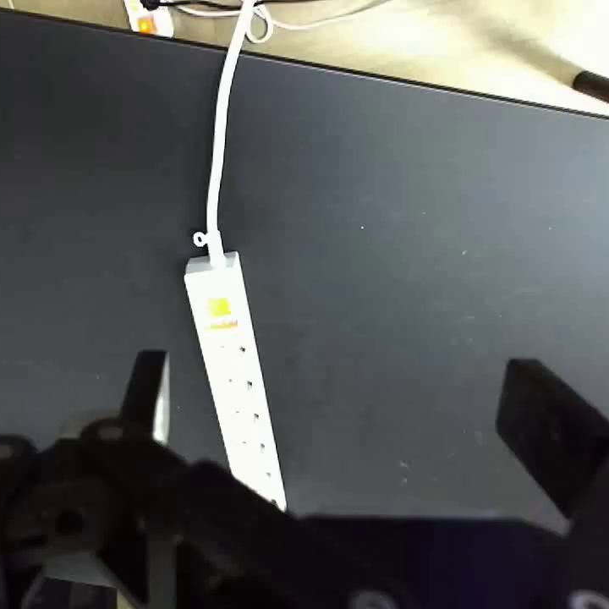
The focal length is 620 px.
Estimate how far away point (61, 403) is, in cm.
69.7
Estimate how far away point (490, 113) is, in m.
0.514
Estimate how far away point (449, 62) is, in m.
1.256
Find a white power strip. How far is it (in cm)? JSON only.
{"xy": [215, 282], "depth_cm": 56.4}
